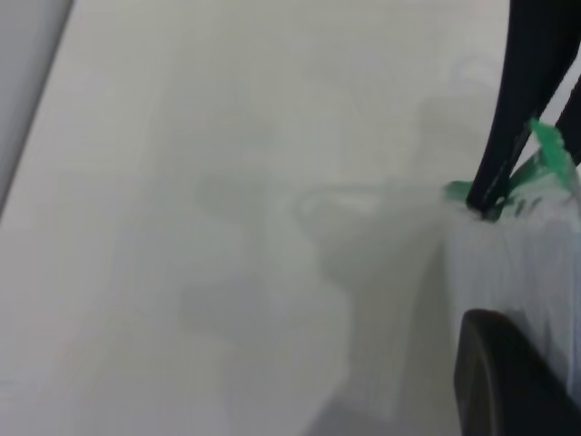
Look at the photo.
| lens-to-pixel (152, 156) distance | 367 mm. |
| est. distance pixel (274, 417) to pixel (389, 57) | 274 mm. |
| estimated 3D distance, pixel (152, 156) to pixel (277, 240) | 103 mm. |
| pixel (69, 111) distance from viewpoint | 386 mm. |
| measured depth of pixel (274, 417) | 283 mm. |
